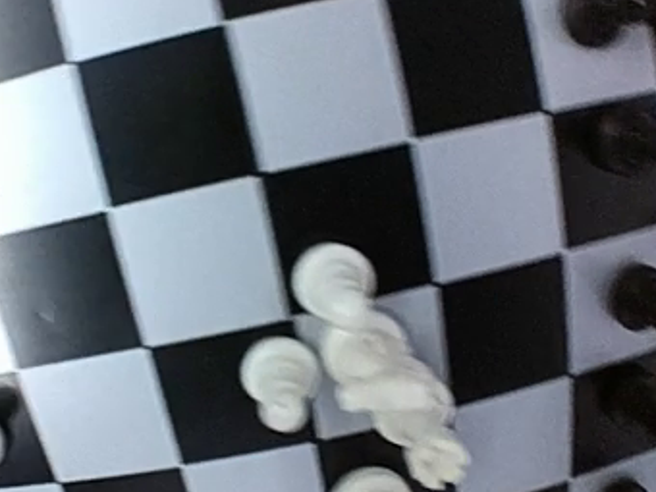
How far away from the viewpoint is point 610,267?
0.489 ft

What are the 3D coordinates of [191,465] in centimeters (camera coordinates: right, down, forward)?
(-3.1, 5.2, 14.8)

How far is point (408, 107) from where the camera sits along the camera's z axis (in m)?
0.134

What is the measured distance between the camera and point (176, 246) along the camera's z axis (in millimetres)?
135

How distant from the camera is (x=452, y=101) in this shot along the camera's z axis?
0.444ft

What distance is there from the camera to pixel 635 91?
5.52 inches

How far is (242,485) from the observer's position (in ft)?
0.494

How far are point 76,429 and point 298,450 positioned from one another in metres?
0.052

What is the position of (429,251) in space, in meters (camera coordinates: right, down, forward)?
(0.022, 0.001, 0.142)

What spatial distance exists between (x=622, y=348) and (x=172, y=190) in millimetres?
115

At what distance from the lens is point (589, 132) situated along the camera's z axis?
14.1 centimetres

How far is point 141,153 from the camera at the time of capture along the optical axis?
0.130 meters

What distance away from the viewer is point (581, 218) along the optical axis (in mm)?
145

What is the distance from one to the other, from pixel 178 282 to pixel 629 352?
112mm

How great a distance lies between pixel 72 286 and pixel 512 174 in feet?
0.322

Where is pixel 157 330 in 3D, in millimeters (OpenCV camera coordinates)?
(-37, 19, 139)

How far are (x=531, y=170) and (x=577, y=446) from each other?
0.073m

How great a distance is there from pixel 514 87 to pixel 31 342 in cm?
12.0
